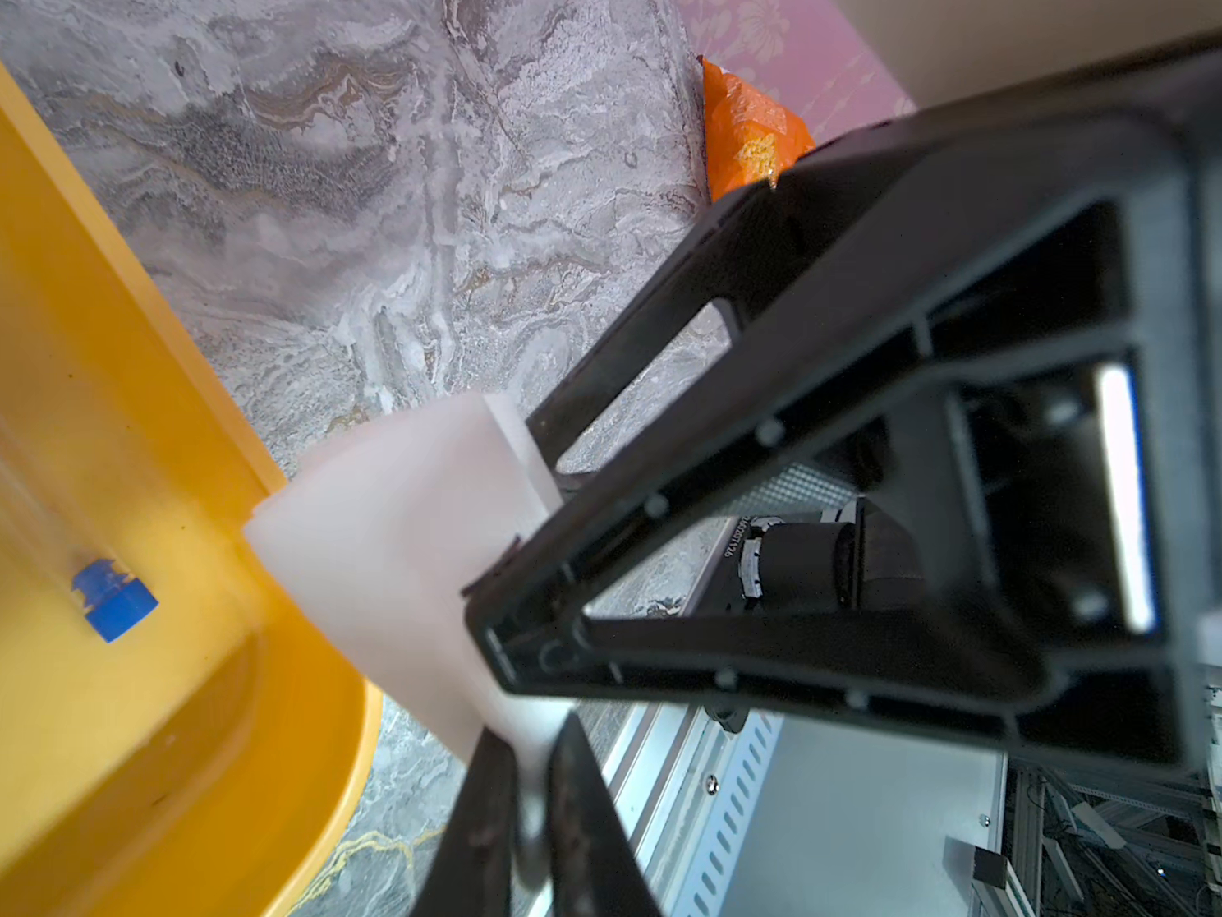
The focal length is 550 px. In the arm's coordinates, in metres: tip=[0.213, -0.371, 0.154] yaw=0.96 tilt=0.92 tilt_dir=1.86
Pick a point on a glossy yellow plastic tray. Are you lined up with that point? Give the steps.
Glossy yellow plastic tray: at (1, 426)
Spot straight below the gripper: (298, 642)
Offset right in the image ≈ -0.085 m
Offset up in the image ≈ 0.062 m
Image right, in the arm's axes = (cos(yaw), sin(yaw)) = (cos(0.96), sin(0.96)) = (0.574, 0.819)
Image up, in the arm's axes = (-sin(yaw), cos(yaw)) = (-0.819, 0.574)
Move = offset right × image right + offset up × image up = -0.085 × (0.574, 0.819) + 0.062 × (-0.819, 0.574) = (-0.100, -0.034) m
Target = tip + move = (0.213, -0.371) + (-0.100, -0.034) = (0.113, -0.405) m
Length of the move = √((-0.100)² + (-0.034)²) = 0.106 m
Lined up (within 0.02 m)? 0.106 ≥ 0.02, so no
